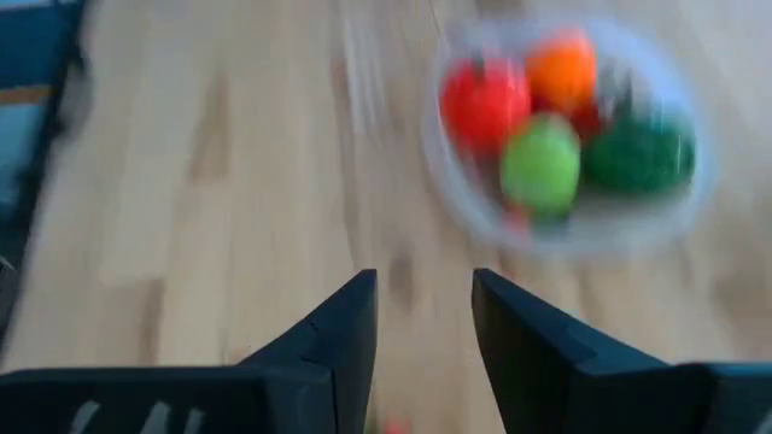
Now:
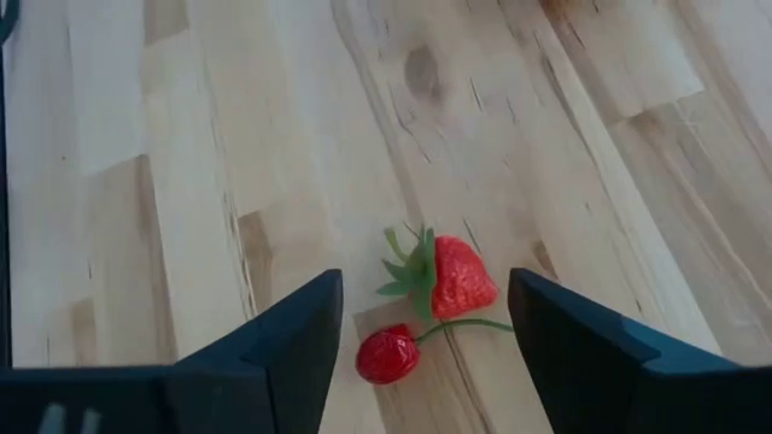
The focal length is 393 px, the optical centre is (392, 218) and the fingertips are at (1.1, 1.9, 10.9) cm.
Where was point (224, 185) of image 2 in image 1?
[224, 322]
